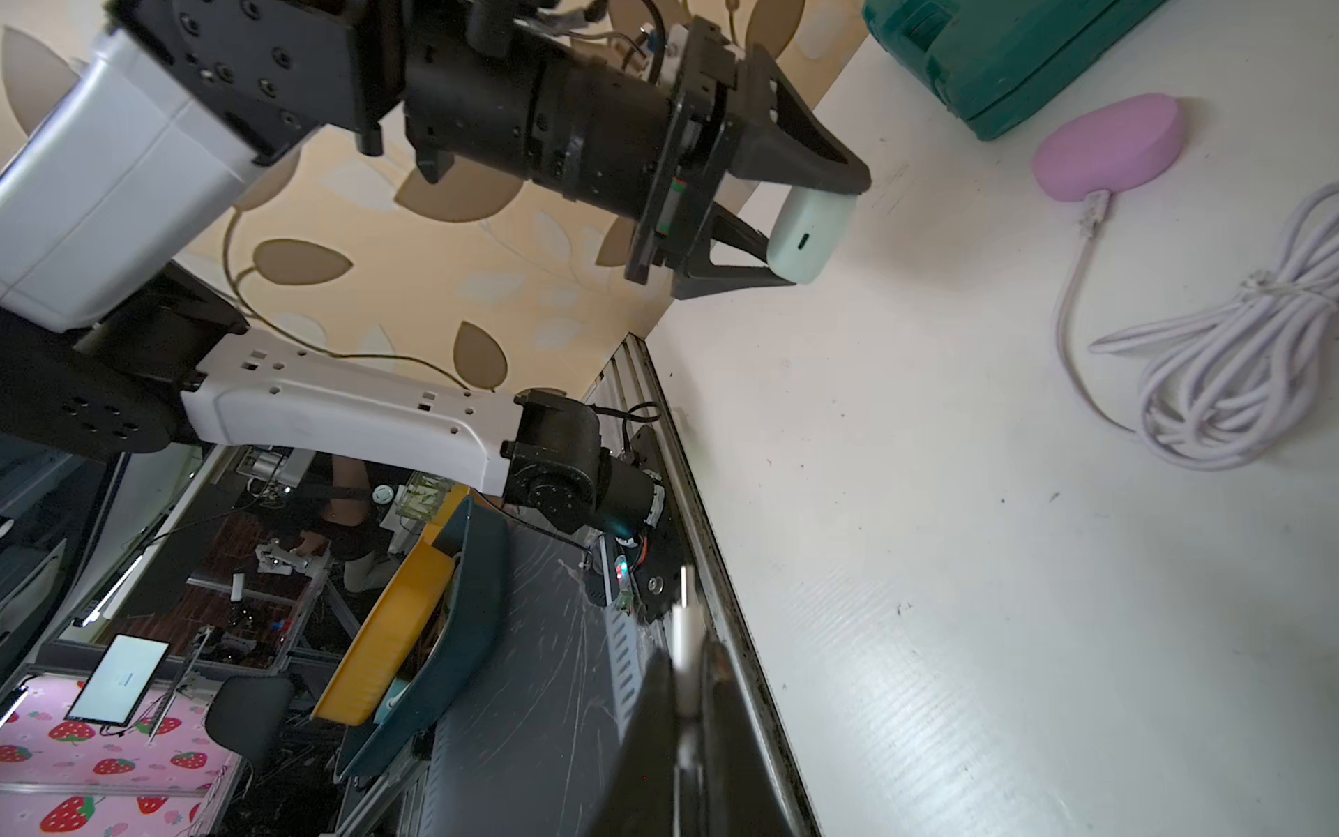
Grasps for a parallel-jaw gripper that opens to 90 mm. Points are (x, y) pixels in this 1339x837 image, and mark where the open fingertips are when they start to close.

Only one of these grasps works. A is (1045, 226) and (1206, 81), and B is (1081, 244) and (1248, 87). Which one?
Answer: A

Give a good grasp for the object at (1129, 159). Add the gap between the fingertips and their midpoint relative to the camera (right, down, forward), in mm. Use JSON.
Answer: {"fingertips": [[1018, 200], [1214, 100]], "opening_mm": 80, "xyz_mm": [226, -126, 249]}

